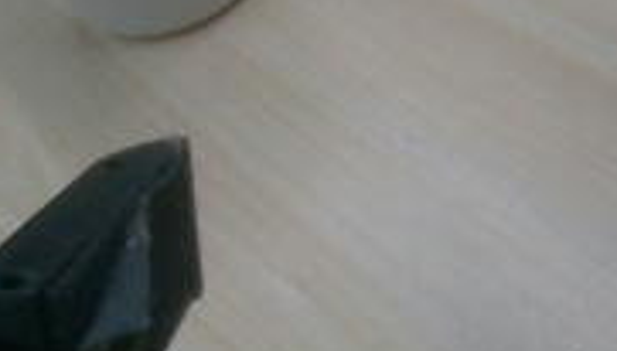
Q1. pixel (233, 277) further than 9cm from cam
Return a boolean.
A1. true

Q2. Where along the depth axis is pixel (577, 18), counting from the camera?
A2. approximately 20.4cm

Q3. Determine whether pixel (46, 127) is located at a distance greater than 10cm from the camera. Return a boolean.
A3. true

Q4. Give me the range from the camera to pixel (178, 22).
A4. approximately 23.8cm

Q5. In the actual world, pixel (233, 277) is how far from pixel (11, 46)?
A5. approximately 13.1cm

